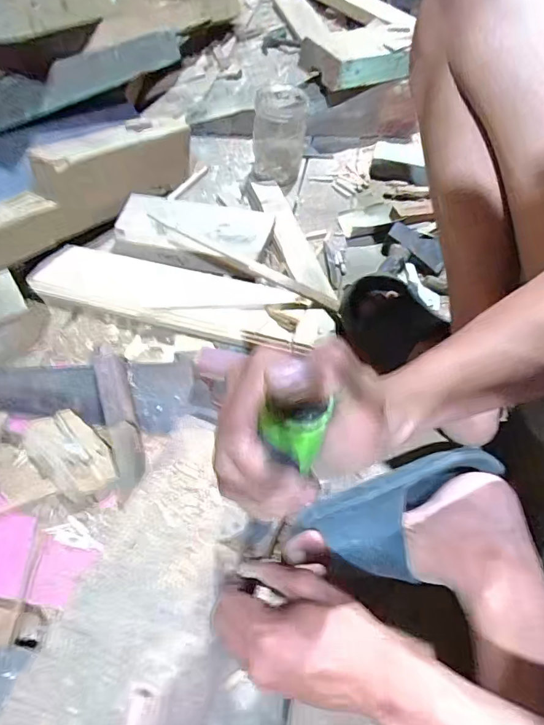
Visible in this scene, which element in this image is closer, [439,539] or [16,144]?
[439,539]

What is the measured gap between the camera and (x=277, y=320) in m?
0.611

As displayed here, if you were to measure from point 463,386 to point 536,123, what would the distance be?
0.262 meters

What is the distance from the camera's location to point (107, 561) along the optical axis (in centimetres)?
39.0

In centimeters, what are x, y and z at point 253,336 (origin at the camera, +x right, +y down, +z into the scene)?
(-2.6, -3.6, 60.2)

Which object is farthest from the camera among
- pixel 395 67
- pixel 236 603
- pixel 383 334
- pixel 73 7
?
pixel 395 67

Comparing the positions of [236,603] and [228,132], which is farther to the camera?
[228,132]

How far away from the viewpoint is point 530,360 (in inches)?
9.95

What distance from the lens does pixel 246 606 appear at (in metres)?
0.275

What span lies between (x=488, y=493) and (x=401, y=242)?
48.9 centimetres

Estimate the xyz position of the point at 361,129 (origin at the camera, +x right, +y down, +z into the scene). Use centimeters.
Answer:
(21.2, -55.2, 103.1)

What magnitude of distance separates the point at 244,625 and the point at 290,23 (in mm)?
1766

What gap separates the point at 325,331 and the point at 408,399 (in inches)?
15.01

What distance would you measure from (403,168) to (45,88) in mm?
690

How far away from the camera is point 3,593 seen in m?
0.445

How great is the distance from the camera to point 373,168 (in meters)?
0.948

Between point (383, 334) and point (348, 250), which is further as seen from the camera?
point (348, 250)

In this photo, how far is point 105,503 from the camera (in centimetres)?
50.0

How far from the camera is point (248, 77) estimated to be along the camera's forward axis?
1.221 m

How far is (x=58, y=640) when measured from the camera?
1.165ft

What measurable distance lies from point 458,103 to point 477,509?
0.368 m

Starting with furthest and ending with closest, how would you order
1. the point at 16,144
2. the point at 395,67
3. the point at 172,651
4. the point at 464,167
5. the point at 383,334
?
1. the point at 395,67
2. the point at 16,144
3. the point at 383,334
4. the point at 464,167
5. the point at 172,651

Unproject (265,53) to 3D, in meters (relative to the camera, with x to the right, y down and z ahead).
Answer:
(-0.020, -0.948, 1.335)
